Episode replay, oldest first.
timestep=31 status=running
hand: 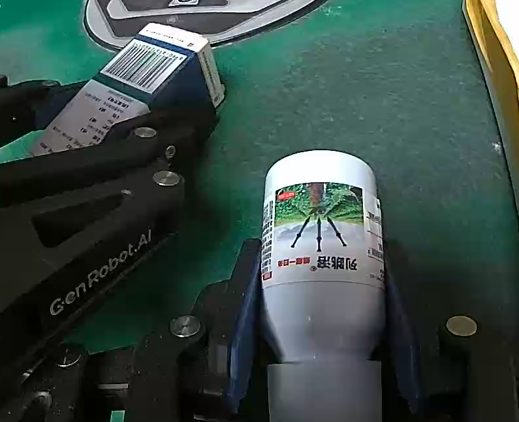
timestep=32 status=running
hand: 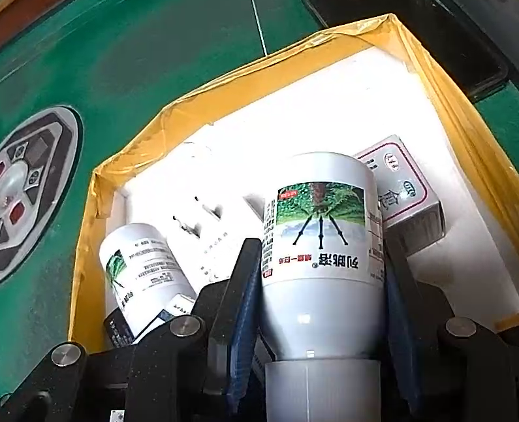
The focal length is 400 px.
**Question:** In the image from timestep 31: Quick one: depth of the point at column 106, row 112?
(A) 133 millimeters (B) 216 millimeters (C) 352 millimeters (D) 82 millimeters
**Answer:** A

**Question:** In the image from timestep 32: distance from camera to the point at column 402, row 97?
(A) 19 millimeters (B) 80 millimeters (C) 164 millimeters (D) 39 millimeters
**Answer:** C

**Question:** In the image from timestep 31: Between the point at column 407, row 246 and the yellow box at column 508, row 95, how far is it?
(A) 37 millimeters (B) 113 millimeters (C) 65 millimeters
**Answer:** C

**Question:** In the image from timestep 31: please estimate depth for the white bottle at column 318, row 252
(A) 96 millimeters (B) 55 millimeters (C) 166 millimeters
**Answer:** A

